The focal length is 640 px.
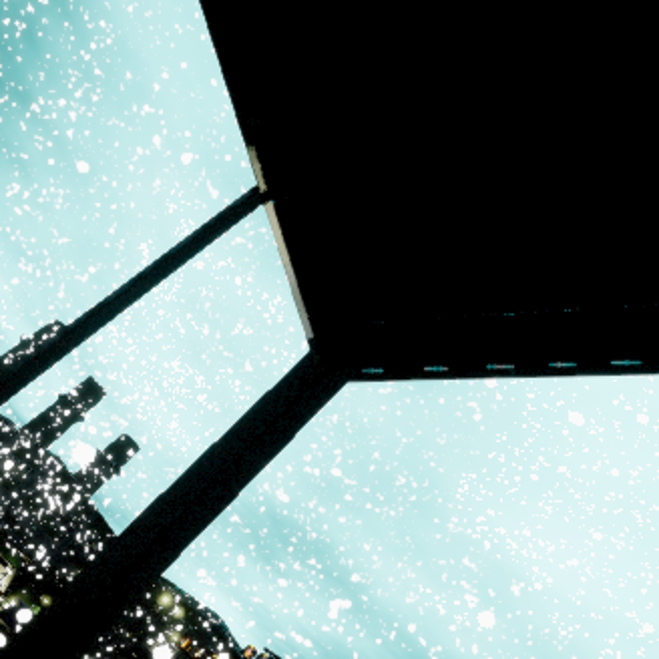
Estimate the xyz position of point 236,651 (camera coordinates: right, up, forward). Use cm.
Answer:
(-954, -3258, 5988)

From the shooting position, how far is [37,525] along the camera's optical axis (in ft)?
196

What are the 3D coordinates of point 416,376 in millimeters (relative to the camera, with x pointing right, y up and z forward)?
(611, -375, 4820)

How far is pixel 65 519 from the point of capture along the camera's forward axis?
6235 centimetres

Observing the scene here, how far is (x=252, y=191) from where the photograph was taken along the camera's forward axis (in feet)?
27.7

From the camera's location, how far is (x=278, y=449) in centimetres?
429

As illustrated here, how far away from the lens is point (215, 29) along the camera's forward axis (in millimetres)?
3776

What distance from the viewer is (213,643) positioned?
5961cm

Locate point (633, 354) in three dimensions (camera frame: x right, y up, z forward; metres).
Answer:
(1.85, -0.20, 4.25)

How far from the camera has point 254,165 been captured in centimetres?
420

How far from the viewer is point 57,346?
21.4 feet

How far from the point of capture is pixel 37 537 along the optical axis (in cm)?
5987
